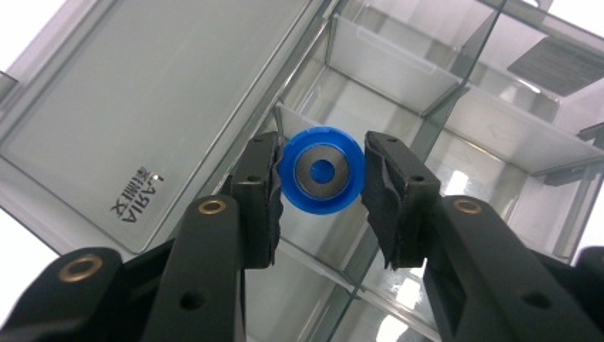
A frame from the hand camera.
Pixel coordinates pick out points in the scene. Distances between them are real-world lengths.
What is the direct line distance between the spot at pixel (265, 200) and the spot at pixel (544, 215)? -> 6.4 in
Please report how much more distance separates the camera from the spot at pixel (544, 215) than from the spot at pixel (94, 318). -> 4.5 in
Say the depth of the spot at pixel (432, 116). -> 6.1 in
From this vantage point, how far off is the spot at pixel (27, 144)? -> 6.5 in
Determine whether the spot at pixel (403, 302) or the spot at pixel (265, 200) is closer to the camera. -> the spot at pixel (265, 200)
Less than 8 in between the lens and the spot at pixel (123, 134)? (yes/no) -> yes
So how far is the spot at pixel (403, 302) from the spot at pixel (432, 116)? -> 3.7 in
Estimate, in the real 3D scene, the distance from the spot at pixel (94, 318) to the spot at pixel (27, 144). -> 6.7 in
